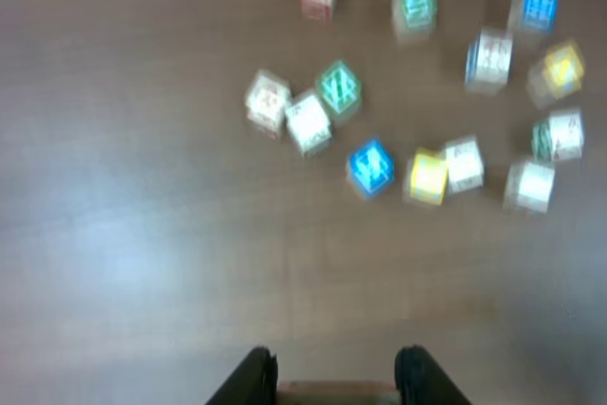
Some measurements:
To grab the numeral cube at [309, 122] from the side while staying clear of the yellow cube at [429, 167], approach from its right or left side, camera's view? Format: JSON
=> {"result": "left"}
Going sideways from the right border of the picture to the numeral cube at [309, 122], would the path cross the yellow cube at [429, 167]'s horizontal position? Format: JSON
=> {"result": "yes"}
